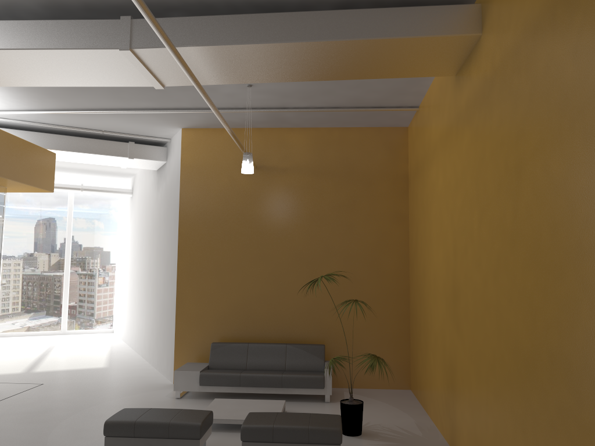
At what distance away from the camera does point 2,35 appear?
16.2 ft

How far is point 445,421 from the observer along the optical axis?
19.8ft

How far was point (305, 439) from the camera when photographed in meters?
5.06

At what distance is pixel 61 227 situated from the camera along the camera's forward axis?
1564 centimetres

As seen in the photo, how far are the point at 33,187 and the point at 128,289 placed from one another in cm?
576

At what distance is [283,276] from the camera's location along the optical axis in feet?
29.3

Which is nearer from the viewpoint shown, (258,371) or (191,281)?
(258,371)

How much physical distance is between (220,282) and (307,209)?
1.99 metres

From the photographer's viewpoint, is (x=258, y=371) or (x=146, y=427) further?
(x=258, y=371)

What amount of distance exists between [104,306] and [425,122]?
12300mm

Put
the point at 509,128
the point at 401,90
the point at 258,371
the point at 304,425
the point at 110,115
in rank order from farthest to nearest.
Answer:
the point at 110,115 → the point at 258,371 → the point at 401,90 → the point at 304,425 → the point at 509,128

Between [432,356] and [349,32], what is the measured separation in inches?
169

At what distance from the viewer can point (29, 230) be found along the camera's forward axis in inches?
601

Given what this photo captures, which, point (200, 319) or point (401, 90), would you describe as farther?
point (200, 319)

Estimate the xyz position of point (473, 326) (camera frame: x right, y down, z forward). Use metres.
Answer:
(1.67, 0.98, 4.89)

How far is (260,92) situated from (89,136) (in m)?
4.34

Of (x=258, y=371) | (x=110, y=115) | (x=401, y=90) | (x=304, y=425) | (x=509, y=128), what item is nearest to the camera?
(x=509, y=128)

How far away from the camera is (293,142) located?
914 cm

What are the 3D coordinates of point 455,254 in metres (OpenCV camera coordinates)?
(1.72, 0.34, 5.58)

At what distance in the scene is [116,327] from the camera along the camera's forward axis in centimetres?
1552

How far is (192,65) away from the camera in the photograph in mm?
5265

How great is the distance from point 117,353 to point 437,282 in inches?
331

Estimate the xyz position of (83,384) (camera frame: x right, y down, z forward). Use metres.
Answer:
(-3.65, 2.75, 8.77)
